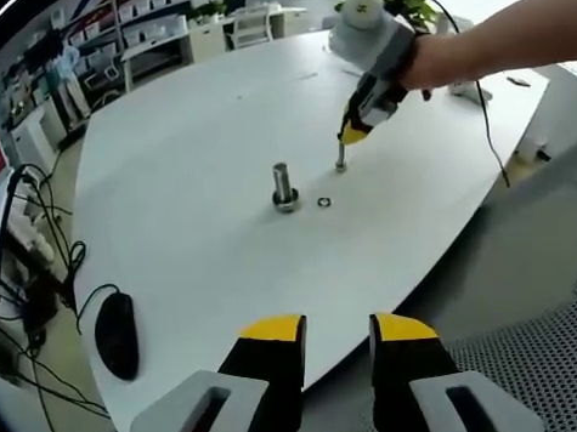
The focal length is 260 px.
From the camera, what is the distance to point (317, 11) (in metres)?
2.95

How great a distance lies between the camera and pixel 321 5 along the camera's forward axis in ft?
9.31

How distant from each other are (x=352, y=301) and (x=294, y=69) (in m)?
0.74

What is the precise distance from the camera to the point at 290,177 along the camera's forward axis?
1.307ft

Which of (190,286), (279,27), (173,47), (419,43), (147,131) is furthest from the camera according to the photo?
(173,47)

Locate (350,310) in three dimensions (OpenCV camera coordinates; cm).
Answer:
(6.4, 10.2, 25.8)

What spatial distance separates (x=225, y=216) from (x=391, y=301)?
248mm

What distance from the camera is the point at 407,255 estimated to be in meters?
0.29

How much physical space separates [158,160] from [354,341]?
1.592ft

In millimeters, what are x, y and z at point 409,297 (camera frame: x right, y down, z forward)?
(137, 98, 264)

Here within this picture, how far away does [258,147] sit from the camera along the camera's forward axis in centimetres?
46.1

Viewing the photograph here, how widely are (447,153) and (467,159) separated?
1.60 inches

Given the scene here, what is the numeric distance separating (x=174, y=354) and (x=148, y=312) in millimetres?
69

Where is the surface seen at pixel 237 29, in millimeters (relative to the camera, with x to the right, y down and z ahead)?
(-781, -2394, 2674)

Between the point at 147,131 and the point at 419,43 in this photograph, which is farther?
the point at 147,131

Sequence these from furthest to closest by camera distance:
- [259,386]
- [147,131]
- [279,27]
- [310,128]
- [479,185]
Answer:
[279,27]
[147,131]
[310,128]
[479,185]
[259,386]

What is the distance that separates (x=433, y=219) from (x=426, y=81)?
7.47 inches

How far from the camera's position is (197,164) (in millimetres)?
453

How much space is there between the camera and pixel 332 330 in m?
0.25

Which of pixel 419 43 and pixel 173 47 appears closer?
pixel 419 43

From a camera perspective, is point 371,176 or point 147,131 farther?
point 147,131

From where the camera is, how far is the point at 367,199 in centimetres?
35.0

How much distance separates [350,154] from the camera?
418 mm
